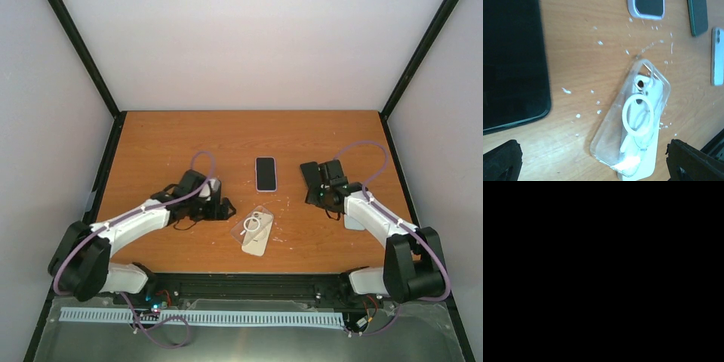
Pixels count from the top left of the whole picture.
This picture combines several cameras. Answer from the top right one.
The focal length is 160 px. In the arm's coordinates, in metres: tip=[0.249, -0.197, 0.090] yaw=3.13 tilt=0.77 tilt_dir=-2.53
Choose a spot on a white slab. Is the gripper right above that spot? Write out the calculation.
White slab: pixel (638, 177)
Spot straight below the gripper: (542, 125)
Gap right in the image ≈ 0.137 m
Gap up in the image ≈ -0.095 m
Image right, in the arm's axes = (cos(yaw), sin(yaw)) = (cos(3.13), sin(3.13)) = (-1.000, 0.012)
Image up, in the arm's axes = (-sin(yaw), cos(yaw)) = (-0.012, -1.000)
Move = gap right * image right + gap up * image up = 0.137 * (-1.000, 0.012) + (-0.095) * (-0.012, -1.000) = (-0.136, 0.097) m
Target = tip + move = (0.249, -0.197) + (-0.136, 0.097) = (0.113, -0.100) m
Distance to move = sqrt((-0.136)^2 + 0.097^2) = 0.167 m
Lined up (within 0.02 m)? 0.167 >= 0.02, so no
